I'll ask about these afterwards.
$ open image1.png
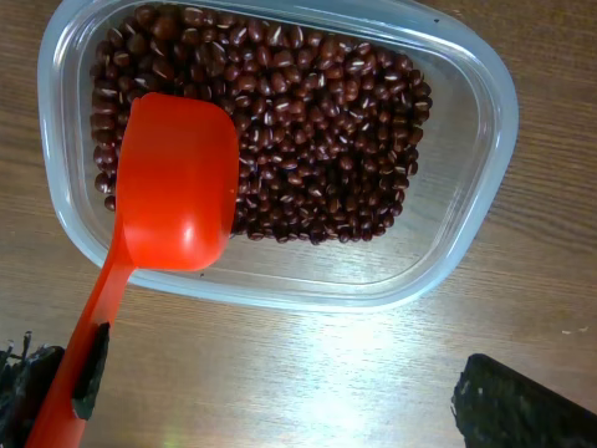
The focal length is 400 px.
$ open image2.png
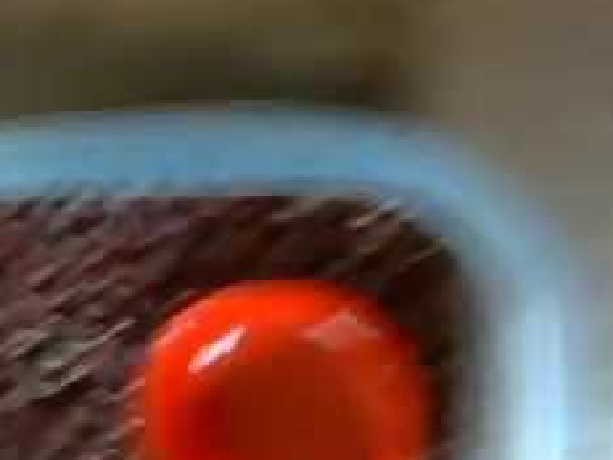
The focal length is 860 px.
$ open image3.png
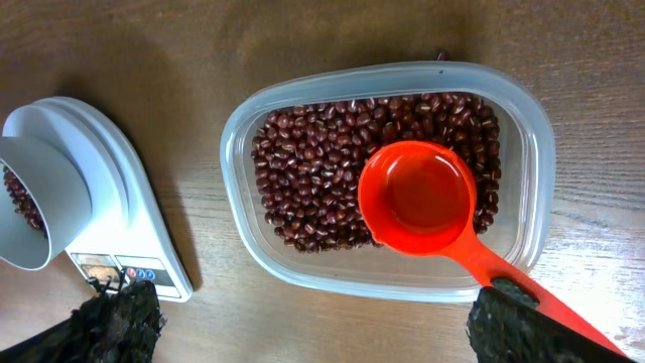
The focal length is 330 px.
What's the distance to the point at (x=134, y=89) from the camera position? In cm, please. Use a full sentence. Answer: Along the camera's viewing axis, the point at (x=134, y=89) is 28.2 centimetres out.
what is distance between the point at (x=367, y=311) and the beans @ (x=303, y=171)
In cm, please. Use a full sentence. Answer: The real-world distance between the point at (x=367, y=311) and the beans @ (x=303, y=171) is approximately 16.0 centimetres.
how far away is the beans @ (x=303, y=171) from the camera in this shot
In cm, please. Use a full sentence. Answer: The range from the camera to the beans @ (x=303, y=171) is 19.2 centimetres.
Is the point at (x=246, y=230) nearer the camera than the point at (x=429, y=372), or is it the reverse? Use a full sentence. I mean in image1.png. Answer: Of the point at (x=246, y=230) and the point at (x=429, y=372), the lower depth value goes to the point at (x=246, y=230).
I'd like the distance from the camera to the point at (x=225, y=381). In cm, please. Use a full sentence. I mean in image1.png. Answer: The depth of the point at (x=225, y=381) is 30.3 centimetres.
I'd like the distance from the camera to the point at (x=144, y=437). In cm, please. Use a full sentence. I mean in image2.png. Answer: The depth of the point at (x=144, y=437) is 20.1 centimetres.
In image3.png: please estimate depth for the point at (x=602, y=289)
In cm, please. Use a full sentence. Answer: The camera sees the point at (x=602, y=289) at a depth of 21.3 centimetres.
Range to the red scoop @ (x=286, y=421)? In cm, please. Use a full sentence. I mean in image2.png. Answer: Seen from the camera, the red scoop @ (x=286, y=421) lies at a depth of 19.5 centimetres.
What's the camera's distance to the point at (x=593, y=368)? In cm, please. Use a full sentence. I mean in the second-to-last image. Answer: From where the picture was taken, the point at (x=593, y=368) is about 23.9 centimetres away.
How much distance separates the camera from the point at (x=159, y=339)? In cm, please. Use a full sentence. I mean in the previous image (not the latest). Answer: Seen from the camera, the point at (x=159, y=339) lies at a depth of 19.3 centimetres.
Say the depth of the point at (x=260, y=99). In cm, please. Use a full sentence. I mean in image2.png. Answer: Looking through the camera, the point at (x=260, y=99) is about 22.7 centimetres away.
